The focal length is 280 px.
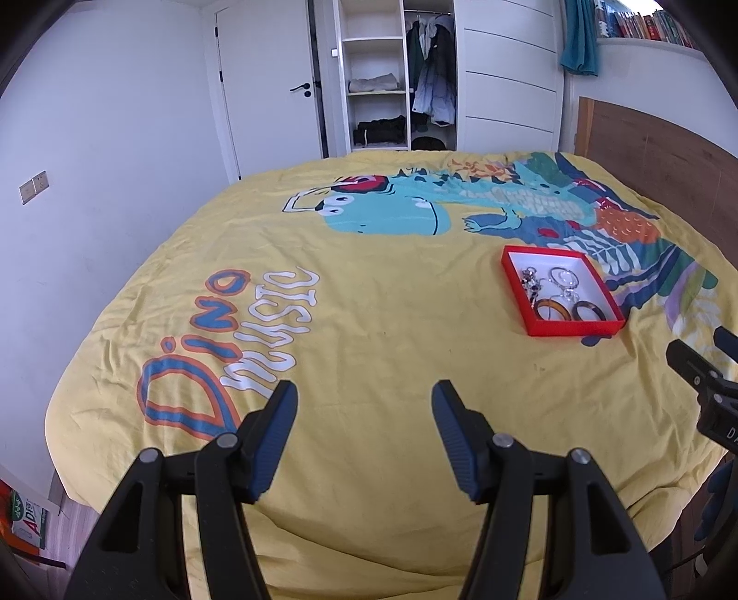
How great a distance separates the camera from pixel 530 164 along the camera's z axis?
1003 mm

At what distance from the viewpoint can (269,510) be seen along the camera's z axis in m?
0.232

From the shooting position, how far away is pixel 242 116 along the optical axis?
1741 millimetres

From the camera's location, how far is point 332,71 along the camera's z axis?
1.447m

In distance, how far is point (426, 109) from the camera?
1336mm

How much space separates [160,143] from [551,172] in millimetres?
2207

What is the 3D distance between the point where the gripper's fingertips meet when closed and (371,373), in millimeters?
234

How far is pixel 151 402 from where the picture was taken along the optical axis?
317 mm

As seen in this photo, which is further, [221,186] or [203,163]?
[221,186]

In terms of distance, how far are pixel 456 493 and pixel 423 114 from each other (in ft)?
5.958

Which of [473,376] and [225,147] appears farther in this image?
[225,147]

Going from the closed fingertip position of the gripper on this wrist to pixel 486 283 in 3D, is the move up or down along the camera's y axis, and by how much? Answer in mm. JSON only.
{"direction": "up", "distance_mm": 86}

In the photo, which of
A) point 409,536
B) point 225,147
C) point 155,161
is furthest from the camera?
point 225,147

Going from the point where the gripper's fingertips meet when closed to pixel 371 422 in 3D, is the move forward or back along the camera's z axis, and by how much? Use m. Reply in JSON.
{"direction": "forward", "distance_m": 0.178}

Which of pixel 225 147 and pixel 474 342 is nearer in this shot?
pixel 474 342

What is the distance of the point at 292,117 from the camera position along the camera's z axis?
1699 millimetres

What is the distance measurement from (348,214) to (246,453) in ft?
2.313

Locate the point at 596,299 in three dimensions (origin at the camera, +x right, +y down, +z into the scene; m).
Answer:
(0.454, -0.024, 0.420)

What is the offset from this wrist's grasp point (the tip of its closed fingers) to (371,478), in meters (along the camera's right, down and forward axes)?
(0.007, 0.138, 0.126)

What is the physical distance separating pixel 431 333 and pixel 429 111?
1559mm

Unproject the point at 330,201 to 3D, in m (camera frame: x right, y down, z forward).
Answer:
(-0.104, -0.326, 0.794)

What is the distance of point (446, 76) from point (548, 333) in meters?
1.628

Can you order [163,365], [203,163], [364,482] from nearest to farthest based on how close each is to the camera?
[364,482]
[163,365]
[203,163]

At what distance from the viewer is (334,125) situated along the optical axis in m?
1.754

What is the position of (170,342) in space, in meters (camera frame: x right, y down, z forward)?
(-0.342, 0.054, 0.410)

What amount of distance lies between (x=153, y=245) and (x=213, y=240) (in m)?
1.137

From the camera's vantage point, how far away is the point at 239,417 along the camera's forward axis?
30.8 cm
